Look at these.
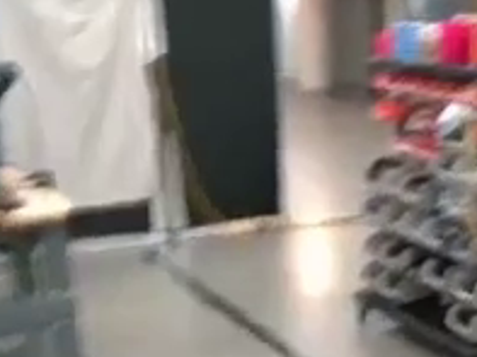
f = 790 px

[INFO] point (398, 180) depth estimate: 3.5 m
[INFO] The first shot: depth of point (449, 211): 3.1 m
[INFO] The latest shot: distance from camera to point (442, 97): 3.2 m
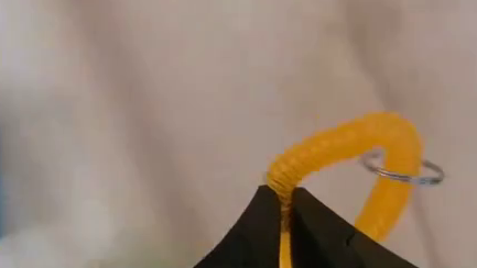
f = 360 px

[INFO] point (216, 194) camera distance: 0.2 m
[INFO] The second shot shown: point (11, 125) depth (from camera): 0.2 m
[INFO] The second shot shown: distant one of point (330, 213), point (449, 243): point (449, 243)
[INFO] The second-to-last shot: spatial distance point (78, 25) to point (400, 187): 2.3 m
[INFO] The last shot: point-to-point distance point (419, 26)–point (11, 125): 0.2 m
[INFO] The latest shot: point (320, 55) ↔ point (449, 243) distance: 0.1 m
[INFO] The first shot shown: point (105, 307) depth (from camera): 4.2 m
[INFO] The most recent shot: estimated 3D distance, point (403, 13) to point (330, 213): 0.1 m
